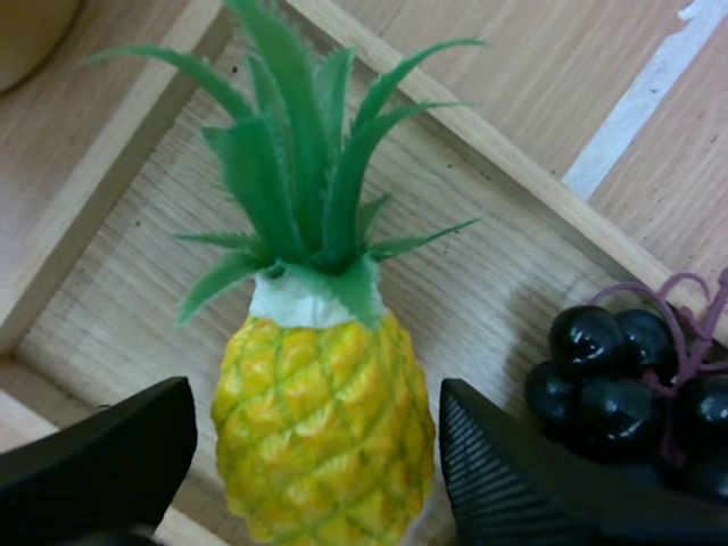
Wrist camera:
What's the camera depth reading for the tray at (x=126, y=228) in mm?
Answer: 146 mm
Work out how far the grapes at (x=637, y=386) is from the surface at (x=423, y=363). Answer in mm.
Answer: 63 mm
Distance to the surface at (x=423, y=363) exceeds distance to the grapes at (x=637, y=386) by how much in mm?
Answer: 33 mm
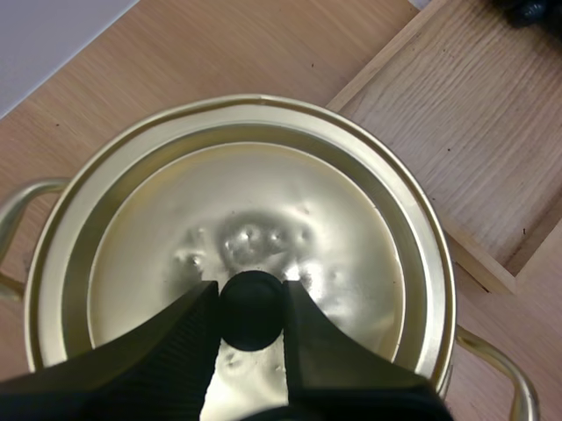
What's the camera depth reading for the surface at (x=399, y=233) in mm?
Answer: 147 mm
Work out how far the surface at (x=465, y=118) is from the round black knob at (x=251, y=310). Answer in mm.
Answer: 196 mm
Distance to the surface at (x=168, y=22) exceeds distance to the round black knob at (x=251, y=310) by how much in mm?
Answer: 110 mm
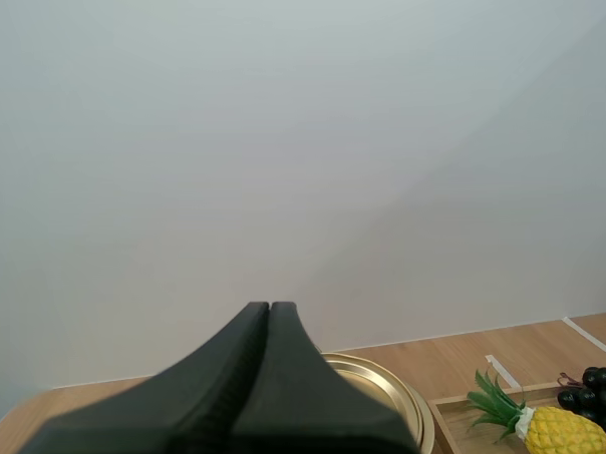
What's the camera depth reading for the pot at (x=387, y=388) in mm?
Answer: 420 mm
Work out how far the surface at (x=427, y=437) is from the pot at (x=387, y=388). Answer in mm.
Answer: 71 mm
